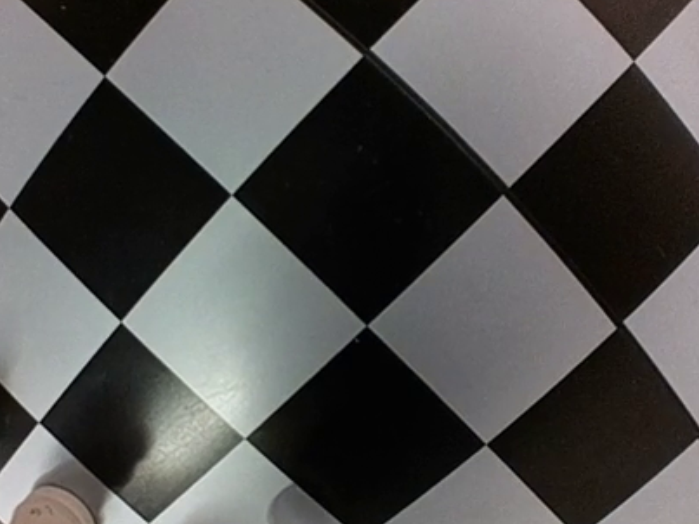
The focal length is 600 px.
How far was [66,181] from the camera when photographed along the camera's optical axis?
0.10m

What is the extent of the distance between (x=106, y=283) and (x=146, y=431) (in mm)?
30

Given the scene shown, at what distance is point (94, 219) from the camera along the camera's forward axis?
0.327 ft

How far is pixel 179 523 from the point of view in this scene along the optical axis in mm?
111

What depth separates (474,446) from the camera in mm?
104

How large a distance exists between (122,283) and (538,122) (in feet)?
0.25

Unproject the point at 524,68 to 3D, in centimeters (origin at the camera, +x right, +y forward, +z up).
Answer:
(2.9, 9.2, 3.2)

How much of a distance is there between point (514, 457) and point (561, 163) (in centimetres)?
5.3

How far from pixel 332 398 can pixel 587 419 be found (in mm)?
48

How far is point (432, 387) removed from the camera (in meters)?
0.10

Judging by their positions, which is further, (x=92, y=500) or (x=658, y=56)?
(x=92, y=500)

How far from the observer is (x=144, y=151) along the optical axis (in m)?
0.10

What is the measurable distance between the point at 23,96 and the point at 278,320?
0.06 meters

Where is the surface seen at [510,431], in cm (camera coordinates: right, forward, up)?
(3.0, 10.3, -3.0)

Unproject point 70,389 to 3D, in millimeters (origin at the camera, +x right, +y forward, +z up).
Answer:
(-55, 106, -25)

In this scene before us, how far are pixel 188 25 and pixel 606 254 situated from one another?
0.08m

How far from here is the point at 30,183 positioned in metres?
0.10

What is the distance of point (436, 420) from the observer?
10.3 centimetres

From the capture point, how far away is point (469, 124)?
0.09 meters
